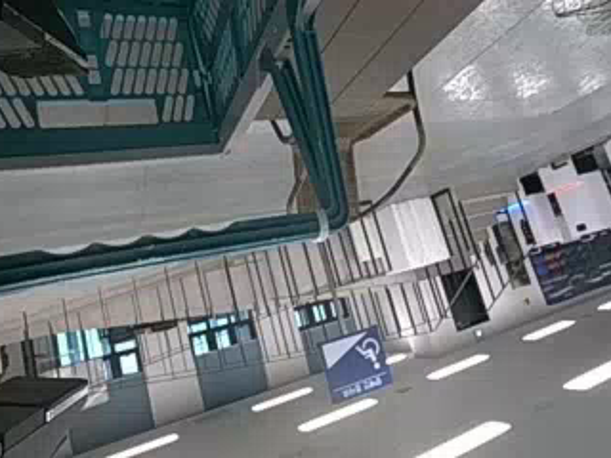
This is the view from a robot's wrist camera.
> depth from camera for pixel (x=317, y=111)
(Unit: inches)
Its depth is about 8.5 in.
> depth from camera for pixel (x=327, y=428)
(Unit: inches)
Its depth is about 199.7 in.
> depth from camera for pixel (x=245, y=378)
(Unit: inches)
Its depth is about 312.2 in.
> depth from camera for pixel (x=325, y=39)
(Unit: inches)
Its depth is about 19.7 in.
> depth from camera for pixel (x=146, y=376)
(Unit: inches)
Its depth is about 287.4 in.
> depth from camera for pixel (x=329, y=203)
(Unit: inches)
Its depth is about 8.4 in.
